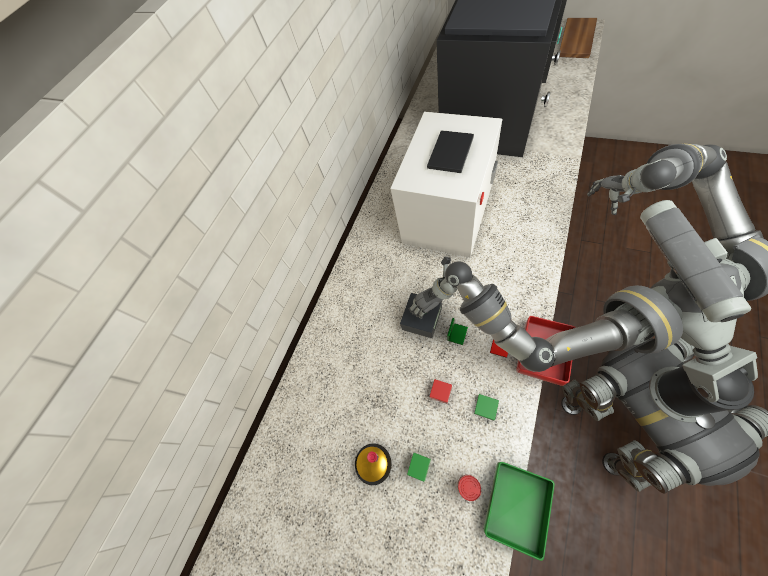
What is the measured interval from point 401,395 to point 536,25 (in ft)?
4.035

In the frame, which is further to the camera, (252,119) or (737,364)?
(737,364)

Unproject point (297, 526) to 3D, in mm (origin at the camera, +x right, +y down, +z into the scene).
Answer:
(-247, 680, 980)

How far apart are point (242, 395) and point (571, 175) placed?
143.9cm

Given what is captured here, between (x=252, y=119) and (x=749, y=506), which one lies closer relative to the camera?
(x=252, y=119)

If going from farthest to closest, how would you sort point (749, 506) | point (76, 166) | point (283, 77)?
point (749, 506), point (283, 77), point (76, 166)

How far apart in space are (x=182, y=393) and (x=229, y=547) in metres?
0.523

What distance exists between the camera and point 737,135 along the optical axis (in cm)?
224.3

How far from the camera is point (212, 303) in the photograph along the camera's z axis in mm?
836

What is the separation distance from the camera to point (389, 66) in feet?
4.738

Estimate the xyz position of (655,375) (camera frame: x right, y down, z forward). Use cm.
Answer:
(101.8, 32.8, 128.7)

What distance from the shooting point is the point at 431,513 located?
3.086 feet

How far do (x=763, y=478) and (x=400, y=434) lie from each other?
179.2 centimetres

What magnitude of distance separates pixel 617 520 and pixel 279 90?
217.4cm

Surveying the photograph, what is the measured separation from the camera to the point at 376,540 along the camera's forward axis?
0.934 meters

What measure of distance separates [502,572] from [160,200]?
3.793 feet

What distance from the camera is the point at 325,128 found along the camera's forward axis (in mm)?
1110

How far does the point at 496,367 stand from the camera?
3.555 feet

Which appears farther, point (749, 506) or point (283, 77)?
point (749, 506)

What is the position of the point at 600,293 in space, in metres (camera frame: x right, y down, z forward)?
(1.293, 0.033, 2.051)

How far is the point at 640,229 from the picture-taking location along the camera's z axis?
2.192 meters

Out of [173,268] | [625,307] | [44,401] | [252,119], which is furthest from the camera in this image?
[625,307]

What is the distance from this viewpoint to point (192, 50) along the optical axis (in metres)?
0.640
